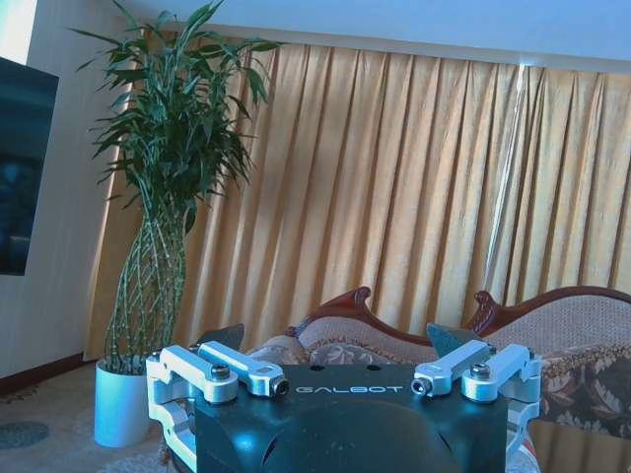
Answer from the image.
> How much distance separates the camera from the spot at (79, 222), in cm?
242.7cm
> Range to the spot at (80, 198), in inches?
94.7in
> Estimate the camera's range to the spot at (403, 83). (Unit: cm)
245.7cm
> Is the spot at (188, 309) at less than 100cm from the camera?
no
